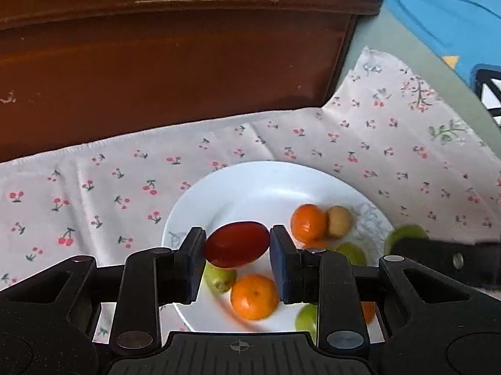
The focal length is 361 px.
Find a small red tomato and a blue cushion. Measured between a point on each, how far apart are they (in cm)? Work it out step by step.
Small red tomato: at (236, 245), depth ~ 14.2 cm
Blue cushion: at (481, 42), depth ~ 28.1 cm
Offset across the image ~ 27.4 cm
Depth offset = 28.1 - 14.2 = 13.9 cm
Straight-line distance = sqrt(offset across the image**2 + depth offset**2) = sqrt(27.4**2 + 13.9**2) = 30.7 cm
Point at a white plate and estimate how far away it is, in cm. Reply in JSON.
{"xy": [264, 185], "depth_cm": 32.5}
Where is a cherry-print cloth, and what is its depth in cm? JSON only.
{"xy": [23, 201], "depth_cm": 26.6}
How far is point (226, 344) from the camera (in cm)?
6.0
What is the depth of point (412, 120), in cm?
36.5
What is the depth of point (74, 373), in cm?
4.8
